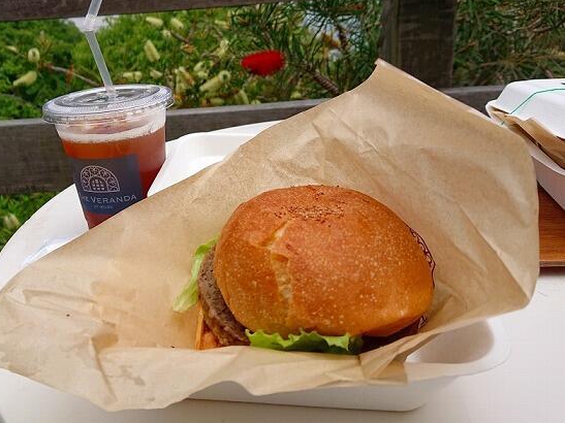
From where this photo was taken, how far away is the hamburger?
=> 50 cm.
Camera distance of the plastic cup at (x=112, y=143)?
=> 64 cm.
In this picture, how far from the camera is the drinking straw at (x=94, y=19)?
=> 67 cm.
How far from the camera would you say the clear plastic lid is?
=> 65 cm.
What's the distance to pixel (x=377, y=168) from the camera position?
=> 57 cm.
Could you estimate how far pixel (x=189, y=271) is from the camera?
=> 58 cm.
